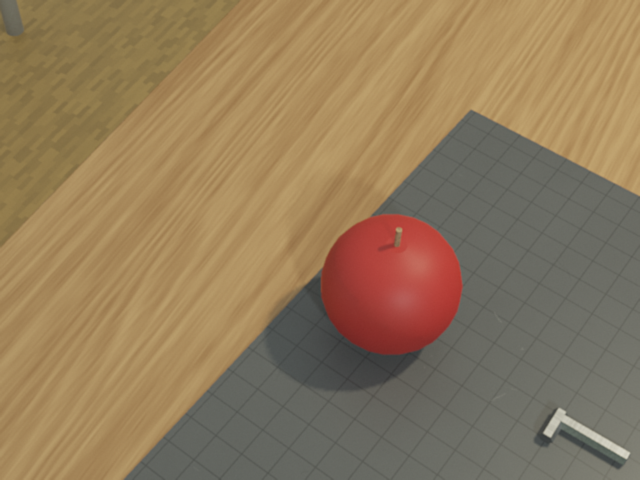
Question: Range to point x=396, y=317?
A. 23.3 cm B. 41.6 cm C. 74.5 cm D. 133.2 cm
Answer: B. 41.6 cm

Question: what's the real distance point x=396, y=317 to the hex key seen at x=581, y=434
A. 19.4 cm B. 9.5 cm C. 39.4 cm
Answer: B. 9.5 cm

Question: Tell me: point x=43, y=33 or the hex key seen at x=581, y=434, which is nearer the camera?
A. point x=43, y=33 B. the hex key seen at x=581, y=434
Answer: B. the hex key seen at x=581, y=434

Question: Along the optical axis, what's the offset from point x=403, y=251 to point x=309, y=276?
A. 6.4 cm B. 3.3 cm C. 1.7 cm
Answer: A. 6.4 cm

